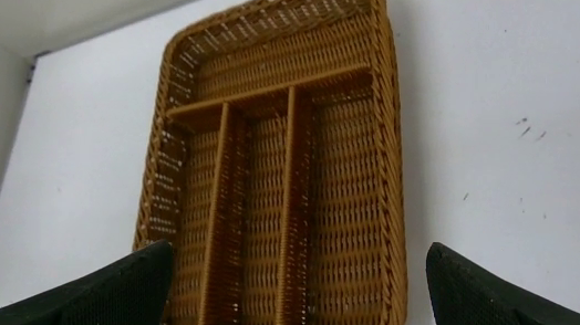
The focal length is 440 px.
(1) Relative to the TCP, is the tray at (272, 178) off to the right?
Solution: no
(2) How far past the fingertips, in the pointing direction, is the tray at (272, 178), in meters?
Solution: 0.249 meters
